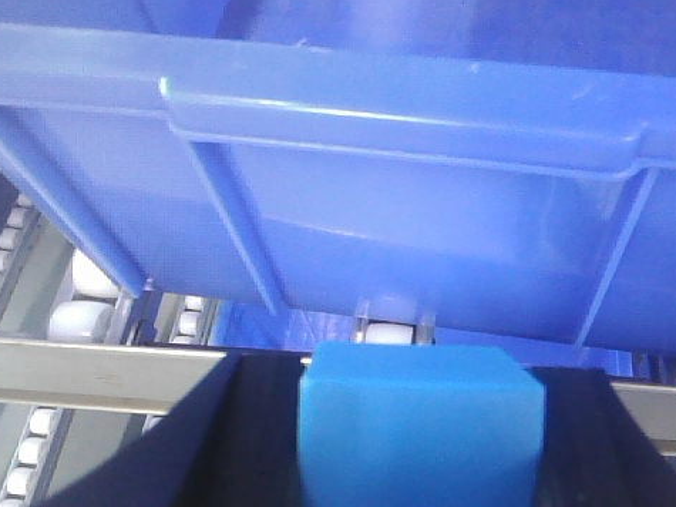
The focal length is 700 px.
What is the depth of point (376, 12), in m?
0.437
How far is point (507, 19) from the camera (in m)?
0.431
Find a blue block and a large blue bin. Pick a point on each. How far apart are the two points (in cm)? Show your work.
Blue block: at (420, 437), depth: about 9.4 cm
Large blue bin: at (521, 143), depth: about 17.5 cm
Gap across the image: about 6.0 cm
Depth gap = 17.5 - 9.4 = 8.1 cm
Distance = sqrt(gap across the image^2 + depth gap^2) = sqrt(6.0^2 + 8.1^2) = 10.1 cm
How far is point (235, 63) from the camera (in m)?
0.186
